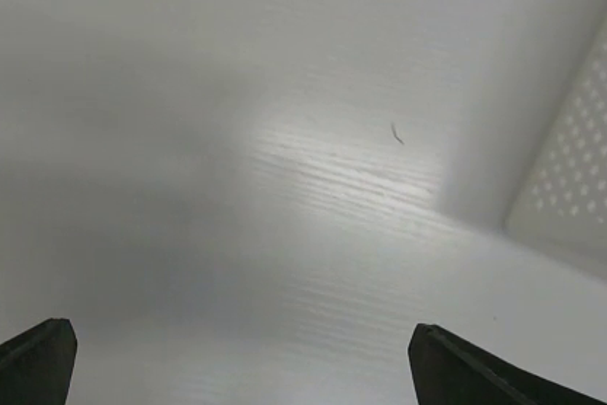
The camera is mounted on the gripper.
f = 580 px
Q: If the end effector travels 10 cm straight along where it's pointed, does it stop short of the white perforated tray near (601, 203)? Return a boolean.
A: false
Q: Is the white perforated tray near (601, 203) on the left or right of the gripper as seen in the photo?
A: The answer is right.
